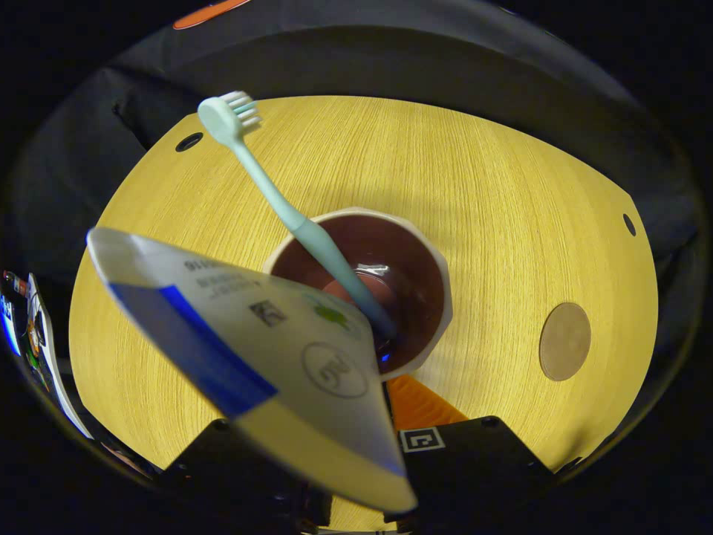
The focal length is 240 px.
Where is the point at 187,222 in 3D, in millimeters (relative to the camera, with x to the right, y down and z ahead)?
(-244, -76, 275)

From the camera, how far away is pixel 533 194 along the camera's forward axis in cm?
28.3

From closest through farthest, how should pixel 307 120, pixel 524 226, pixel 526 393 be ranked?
pixel 526 393
pixel 524 226
pixel 307 120

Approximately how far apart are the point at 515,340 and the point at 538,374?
70 millimetres

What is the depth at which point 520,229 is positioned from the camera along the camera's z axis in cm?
26.2

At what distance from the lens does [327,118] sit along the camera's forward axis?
0.343 meters

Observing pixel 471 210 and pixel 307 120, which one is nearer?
pixel 471 210

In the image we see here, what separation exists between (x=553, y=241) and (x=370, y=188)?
279 mm

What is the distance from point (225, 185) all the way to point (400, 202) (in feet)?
0.828

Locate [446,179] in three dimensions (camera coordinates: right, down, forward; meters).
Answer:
(0.123, -0.138, 0.289)

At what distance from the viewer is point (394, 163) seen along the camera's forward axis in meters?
0.305

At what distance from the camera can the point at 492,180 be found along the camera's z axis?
28.9 centimetres

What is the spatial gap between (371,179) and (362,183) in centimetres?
1.6

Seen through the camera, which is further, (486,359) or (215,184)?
(215,184)

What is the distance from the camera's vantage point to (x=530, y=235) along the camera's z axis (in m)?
0.259

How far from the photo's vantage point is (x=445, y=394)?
20.0 centimetres

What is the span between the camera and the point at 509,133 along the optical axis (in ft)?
1.121

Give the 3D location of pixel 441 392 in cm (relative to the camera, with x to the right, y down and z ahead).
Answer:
(8.7, 14.6, 20.1)

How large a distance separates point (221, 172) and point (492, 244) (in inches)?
16.00

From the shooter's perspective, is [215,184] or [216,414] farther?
[215,184]

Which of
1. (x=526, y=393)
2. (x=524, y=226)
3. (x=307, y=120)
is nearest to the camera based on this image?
(x=526, y=393)

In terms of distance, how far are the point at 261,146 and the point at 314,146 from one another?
0.304ft

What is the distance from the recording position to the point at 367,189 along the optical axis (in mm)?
287
